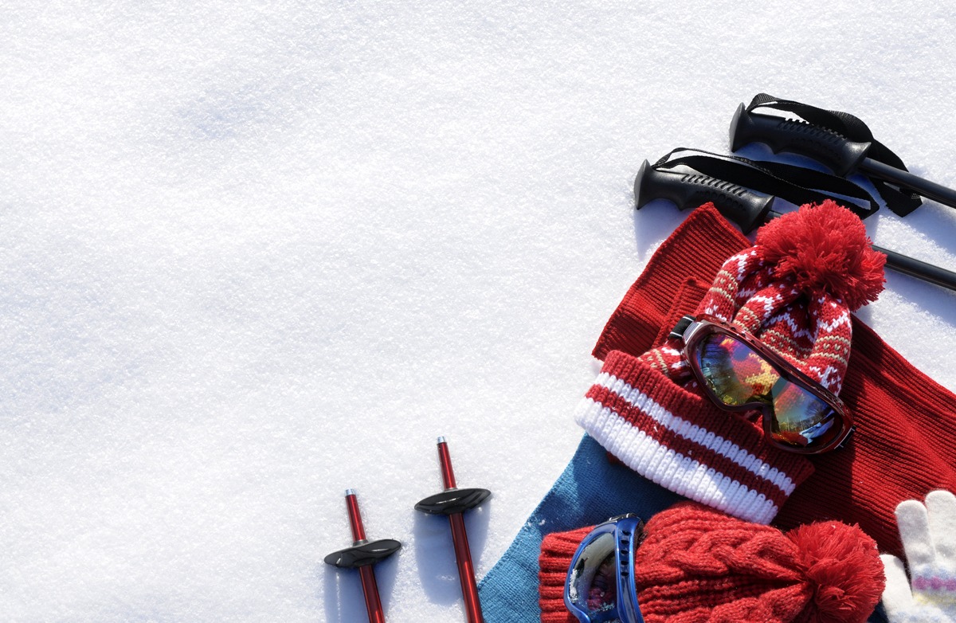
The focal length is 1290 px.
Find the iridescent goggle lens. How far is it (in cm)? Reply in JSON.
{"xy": [765, 392], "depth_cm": 120.1}
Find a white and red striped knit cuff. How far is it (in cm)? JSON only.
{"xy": [687, 440], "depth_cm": 122.2}
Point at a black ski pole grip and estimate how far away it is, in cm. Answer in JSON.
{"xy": [797, 139], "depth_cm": 133.6}
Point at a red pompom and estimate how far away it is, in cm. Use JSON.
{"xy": [825, 253], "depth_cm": 121.6}
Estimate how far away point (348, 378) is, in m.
1.320
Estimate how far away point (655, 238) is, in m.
1.351
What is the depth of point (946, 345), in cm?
131.1
